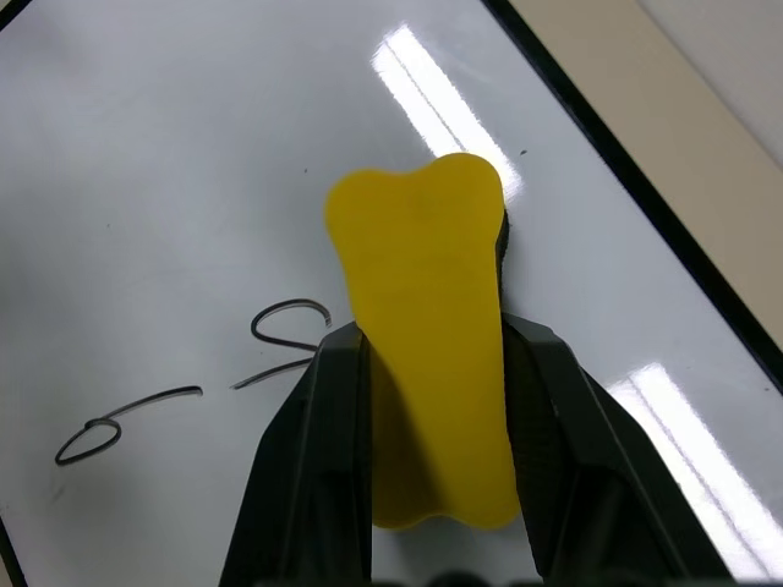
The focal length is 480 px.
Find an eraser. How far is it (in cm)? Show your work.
Position in the image: (422, 367)
Edge pixels: (410, 173), (448, 516)
Apparent size = sqrt((448 - 410)^2 + (516 - 173)^2) = 345 px
Physical size ≈ 6.4 cm
Depth = focal length * physical size / apparent size = 480 * 6.4 / 345 = 8.9 cm
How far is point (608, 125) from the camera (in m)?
0.104
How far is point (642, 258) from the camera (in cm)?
9.9
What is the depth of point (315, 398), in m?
0.070
